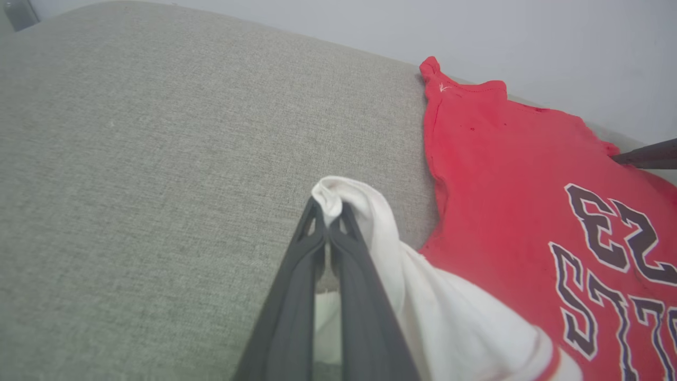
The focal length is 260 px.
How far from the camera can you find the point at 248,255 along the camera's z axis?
0.442 ft

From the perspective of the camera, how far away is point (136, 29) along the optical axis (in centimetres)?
26.5

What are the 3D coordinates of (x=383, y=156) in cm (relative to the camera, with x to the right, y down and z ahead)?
(3.6, -1.9, 20.4)

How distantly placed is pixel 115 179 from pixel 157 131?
43mm

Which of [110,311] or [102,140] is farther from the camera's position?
[102,140]

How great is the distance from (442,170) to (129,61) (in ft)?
0.929

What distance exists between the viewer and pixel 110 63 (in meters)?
0.214

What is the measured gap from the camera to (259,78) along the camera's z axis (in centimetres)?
24.1

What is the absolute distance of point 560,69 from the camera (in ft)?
1.625

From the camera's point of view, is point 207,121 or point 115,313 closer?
point 115,313

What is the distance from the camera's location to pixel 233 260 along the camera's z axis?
0.132m

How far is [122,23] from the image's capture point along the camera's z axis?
27.2cm

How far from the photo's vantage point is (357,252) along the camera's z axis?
73mm

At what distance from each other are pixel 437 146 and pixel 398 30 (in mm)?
359

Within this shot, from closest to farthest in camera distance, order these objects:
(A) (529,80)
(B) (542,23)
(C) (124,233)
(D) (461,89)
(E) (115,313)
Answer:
(E) (115,313)
(C) (124,233)
(D) (461,89)
(B) (542,23)
(A) (529,80)

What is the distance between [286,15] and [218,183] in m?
0.454

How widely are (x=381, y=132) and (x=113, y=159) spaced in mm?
190

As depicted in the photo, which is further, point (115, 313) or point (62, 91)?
point (62, 91)

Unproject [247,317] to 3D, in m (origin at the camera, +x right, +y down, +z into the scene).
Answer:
(-0.041, 0.063, 0.119)

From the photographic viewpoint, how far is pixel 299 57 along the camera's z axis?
0.291 metres

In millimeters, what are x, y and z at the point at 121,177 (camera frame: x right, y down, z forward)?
(-125, -2, 147)

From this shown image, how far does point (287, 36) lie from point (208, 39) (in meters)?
0.101

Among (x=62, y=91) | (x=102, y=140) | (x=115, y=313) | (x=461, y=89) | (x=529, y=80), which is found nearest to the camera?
(x=115, y=313)
